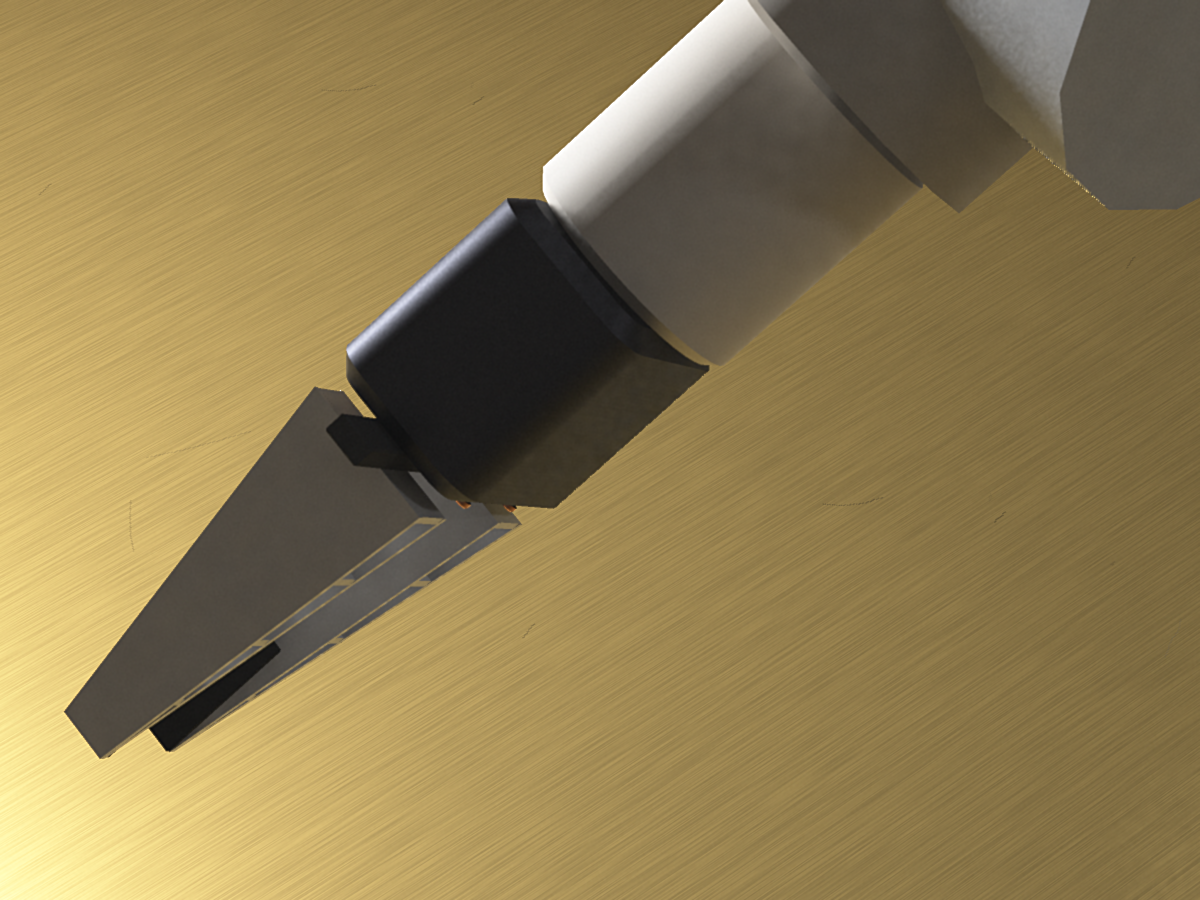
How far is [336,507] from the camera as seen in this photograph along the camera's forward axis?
81.8 cm

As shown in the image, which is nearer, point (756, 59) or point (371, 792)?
point (756, 59)

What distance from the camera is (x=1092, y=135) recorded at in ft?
2.53

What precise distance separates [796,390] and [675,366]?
1.980 ft

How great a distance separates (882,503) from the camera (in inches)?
54.81

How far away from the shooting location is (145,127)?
1.54m

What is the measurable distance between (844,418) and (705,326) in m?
0.62

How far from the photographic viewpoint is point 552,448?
0.82 m

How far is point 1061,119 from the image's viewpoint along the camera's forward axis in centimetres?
76.1

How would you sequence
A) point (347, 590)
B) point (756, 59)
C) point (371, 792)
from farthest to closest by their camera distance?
point (371, 792) → point (347, 590) → point (756, 59)

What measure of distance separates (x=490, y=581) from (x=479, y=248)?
0.56 metres

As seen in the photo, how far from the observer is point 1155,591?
53.61 inches

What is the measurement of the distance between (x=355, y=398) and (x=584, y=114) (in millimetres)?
198

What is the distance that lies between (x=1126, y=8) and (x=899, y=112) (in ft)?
0.19

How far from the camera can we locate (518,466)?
2.668 ft

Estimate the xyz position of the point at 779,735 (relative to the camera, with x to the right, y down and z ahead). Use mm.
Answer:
(65, 104, 1309)

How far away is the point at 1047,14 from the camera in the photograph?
2.466 feet

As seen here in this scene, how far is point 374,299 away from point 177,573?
2.102ft

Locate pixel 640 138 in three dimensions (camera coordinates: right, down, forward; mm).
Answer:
(9, -70, 808)

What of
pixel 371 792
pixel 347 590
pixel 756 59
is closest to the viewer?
pixel 756 59

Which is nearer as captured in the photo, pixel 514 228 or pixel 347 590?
pixel 514 228

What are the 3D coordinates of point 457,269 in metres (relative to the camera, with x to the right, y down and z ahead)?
(-0.032, -0.041, 0.808)
